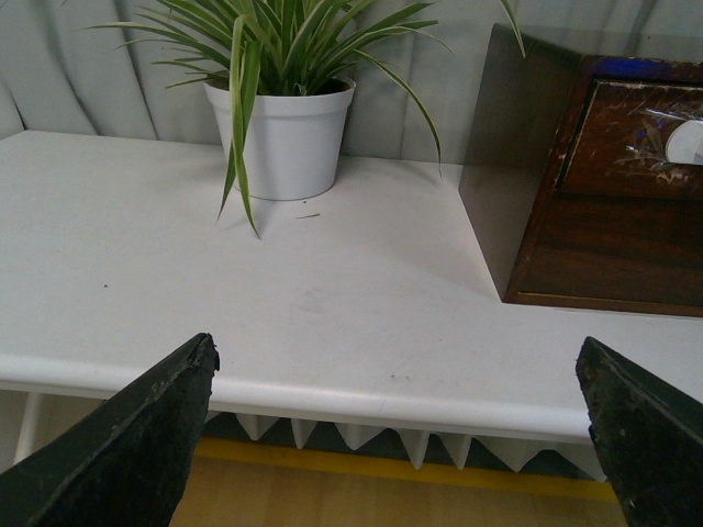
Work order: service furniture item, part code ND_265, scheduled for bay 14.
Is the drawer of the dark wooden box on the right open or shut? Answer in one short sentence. The drawer is shut.
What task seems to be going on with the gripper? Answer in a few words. Unclear; perhaps approaching the white table
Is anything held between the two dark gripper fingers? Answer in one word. No
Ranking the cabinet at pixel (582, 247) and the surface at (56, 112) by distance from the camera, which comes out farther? The surface at (56, 112).
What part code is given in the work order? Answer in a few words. ND_265
